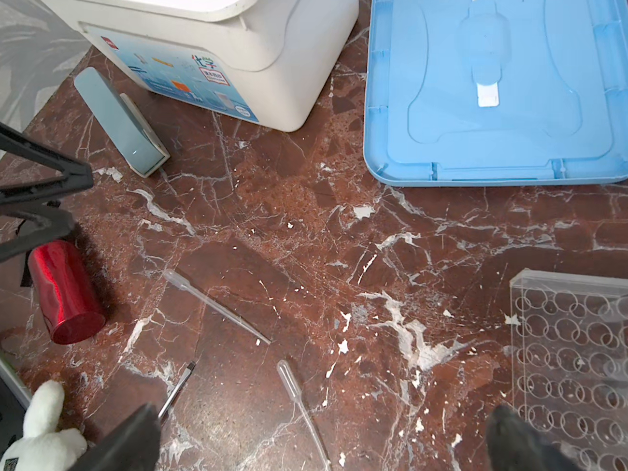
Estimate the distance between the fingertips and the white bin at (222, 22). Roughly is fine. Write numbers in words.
twenty-five centimetres
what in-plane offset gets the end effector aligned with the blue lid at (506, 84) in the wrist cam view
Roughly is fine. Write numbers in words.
right twenty centimetres, then up six centimetres
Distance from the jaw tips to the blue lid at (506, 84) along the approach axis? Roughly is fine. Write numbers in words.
thirty centimetres
